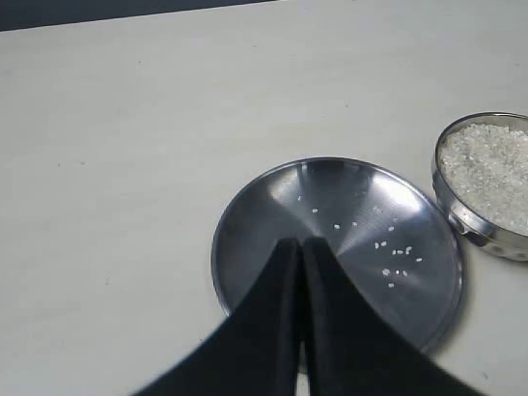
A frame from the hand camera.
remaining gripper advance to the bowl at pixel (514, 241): 209 millimeters.
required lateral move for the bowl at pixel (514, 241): Right.
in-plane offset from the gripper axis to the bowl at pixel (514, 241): Right: 162 millimeters, then down: 119 millimeters.
